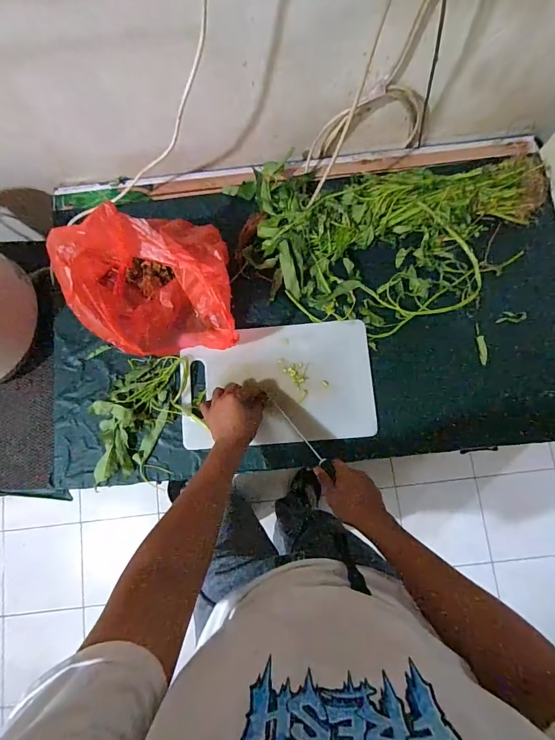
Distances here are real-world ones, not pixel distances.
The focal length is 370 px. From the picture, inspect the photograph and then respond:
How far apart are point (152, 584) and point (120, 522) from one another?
1.270 m

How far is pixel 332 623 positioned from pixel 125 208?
0.811 metres

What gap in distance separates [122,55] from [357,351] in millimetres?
698

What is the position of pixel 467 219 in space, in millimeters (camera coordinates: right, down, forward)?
(383, -303, 780)

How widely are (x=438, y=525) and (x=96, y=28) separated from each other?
1632 mm

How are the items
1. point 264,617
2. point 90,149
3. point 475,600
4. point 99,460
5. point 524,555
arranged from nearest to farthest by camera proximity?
point 264,617 < point 475,600 < point 99,460 < point 90,149 < point 524,555

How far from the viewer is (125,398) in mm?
690

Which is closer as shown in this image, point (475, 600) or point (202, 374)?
point (475, 600)

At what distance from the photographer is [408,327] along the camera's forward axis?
762 mm

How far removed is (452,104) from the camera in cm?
74.8

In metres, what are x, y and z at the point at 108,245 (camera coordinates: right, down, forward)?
(-0.262, -0.192, 0.575)

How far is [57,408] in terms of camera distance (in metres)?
0.719

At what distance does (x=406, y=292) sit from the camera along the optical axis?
2.496 feet

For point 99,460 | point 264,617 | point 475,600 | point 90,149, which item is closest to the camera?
point 264,617

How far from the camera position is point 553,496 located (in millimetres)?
1398

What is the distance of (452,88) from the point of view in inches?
28.38

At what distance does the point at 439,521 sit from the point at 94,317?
4.423ft

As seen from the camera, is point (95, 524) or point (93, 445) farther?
point (95, 524)

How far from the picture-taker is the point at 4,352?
2.315ft

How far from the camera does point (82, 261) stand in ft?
1.805

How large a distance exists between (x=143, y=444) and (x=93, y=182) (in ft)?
1.908

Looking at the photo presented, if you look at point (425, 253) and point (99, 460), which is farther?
point (425, 253)

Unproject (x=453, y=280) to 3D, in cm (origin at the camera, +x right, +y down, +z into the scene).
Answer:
(35.3, -18.0, 77.1)
